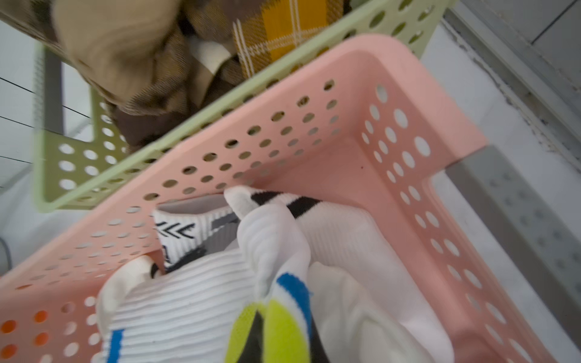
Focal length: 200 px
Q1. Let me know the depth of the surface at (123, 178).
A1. About 125 millimeters.

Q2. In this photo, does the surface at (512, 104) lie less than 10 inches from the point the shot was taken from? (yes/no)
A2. Yes.

